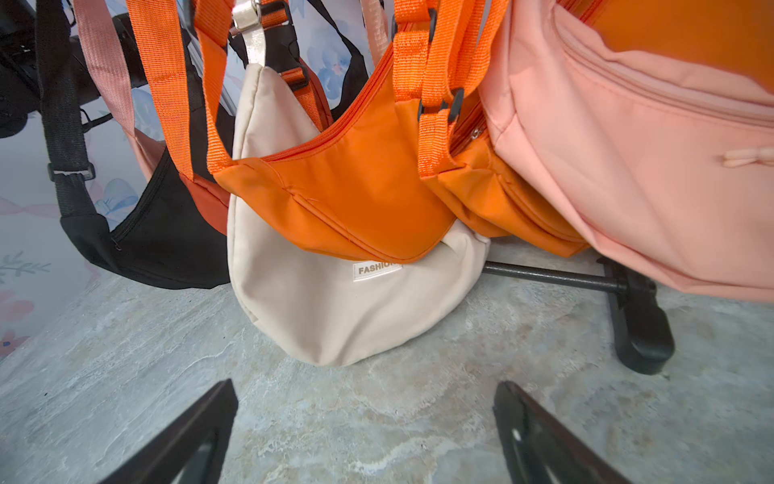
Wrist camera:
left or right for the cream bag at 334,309 left
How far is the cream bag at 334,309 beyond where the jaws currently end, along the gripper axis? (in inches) 5.6 in
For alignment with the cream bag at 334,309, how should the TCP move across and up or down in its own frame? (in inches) left by 1.4 in, then down by 3.2 in
